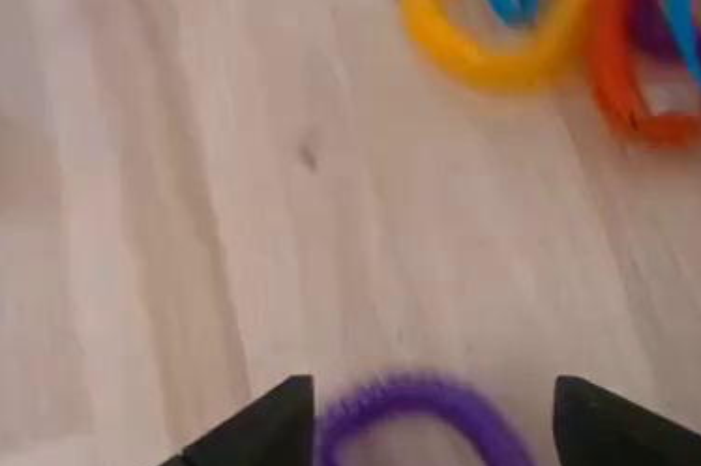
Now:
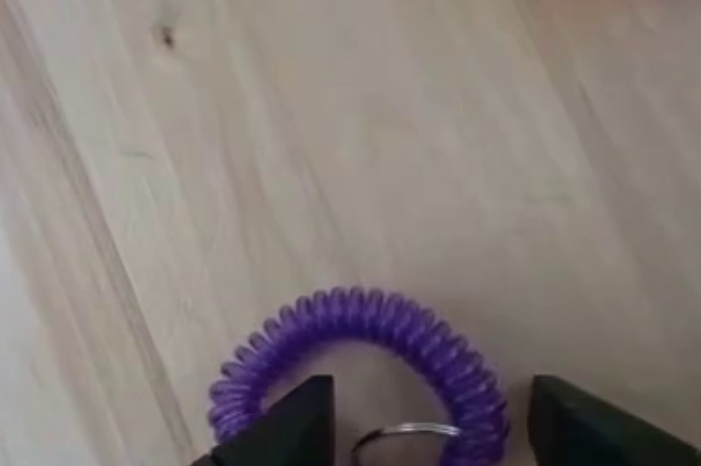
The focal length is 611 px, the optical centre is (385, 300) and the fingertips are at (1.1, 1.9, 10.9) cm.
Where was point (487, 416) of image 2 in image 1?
out of view
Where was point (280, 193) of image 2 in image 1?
[379, 283]
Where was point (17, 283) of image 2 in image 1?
[142, 328]
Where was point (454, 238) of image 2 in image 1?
[513, 335]
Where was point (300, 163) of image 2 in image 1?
[399, 263]
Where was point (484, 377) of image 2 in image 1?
[525, 458]
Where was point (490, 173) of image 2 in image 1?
[547, 291]
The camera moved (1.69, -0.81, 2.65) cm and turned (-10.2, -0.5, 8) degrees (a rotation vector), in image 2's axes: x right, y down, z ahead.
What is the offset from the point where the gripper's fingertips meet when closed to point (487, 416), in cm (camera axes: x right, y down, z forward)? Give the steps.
Match in image 1: out of view, so can't triangulate
Depth by eye ≈ 9.6 cm
Right of the camera = (x − centre x) × depth / focal length = (487 − 385) × 9.6 / 611 = 1.6 cm
Down from the camera = (y − centre y) × depth / focal length = (416 − 300) × 9.6 / 611 = 1.8 cm
From the fingertips = (right, down, depth) − fingertips = (1.6, 1.8, 9.6) − (1.1, 1.9, 10.9) = (0.5, -0.1, -1.3) cm
Between the fingers? yes
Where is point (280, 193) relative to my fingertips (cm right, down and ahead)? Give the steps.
Match in image 1: (379, 283)
Lens distortion: small
With the camera's turn undone = (379, 283) rotated by (10.2, 0.5, -8) degrees = (374, 173)
Parallax in x = 374 − 280 = 94 px
Pixels from centre = 374 − 385 = -11 px
Depth = (focal length × move right − pixels from centre × move ahead) / parallax = (611 × 1.69 − (-11) × 2.65) / 94 = (1032.59 − (-29.15)) / 94 = 1061.74 / 94 = 11.3 cm
Right of the camera = (x − centre x) × depth / focal length = (280 − 385) × 11.3 / 611 = -1.9 cm
Down from the camera = (y − centre y) × depth / focal length = (193 − 300) × 11.3 / 611 = -2.0 cm
From the fingertips = (right, down, depth) − fingertips = (-1.9, -2.0, 11.3) − (1.1, 1.9, 10.9) = (-3.0, -3.9, 0.4) cm
Between the fingers? no
